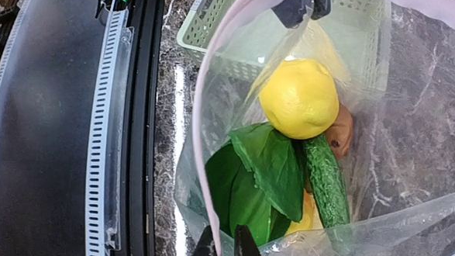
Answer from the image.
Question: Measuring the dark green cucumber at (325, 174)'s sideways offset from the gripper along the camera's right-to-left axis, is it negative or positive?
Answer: negative

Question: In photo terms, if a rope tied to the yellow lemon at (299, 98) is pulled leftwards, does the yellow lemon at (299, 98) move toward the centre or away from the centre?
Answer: toward the centre

